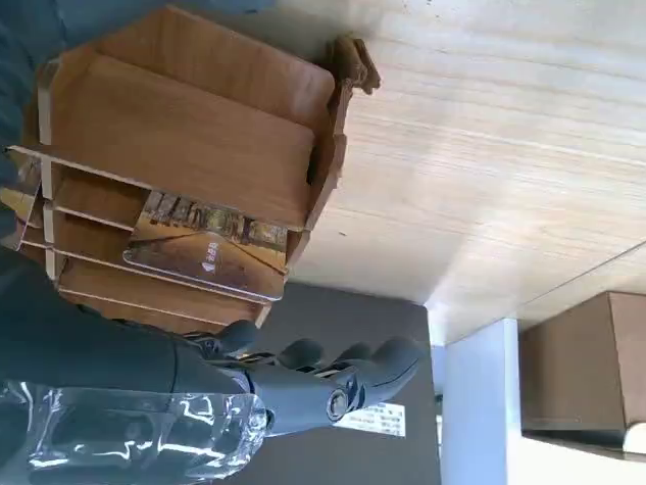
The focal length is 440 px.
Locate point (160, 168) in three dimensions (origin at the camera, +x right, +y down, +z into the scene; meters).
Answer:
(-0.061, -0.028, 0.165)

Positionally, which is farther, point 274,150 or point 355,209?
point 355,209

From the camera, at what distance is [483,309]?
1.647ft

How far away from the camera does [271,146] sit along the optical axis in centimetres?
18.8

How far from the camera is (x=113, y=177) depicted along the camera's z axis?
6.25 inches

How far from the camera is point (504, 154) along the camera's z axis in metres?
0.248

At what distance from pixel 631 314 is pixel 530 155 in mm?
247

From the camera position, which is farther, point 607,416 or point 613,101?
point 607,416

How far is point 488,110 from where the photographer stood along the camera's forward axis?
0.714 feet

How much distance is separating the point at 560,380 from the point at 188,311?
1.340ft

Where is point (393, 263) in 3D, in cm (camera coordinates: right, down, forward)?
(6.6, 2.0, 41.7)

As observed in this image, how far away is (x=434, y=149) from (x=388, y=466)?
0.270 m

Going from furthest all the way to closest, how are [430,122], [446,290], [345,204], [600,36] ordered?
[446,290]
[345,204]
[430,122]
[600,36]

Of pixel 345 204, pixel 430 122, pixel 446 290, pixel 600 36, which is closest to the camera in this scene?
pixel 600 36

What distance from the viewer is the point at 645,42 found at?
17.3cm

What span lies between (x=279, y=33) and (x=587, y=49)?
126 millimetres

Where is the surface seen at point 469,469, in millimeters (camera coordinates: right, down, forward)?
(175, 270, 522)

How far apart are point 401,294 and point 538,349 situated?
0.174 metres

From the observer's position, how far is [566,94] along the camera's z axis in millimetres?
202

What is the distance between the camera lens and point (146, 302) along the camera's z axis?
211 mm

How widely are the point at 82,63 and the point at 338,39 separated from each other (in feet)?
0.332

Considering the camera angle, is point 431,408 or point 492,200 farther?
point 431,408

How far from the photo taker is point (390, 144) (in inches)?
9.90
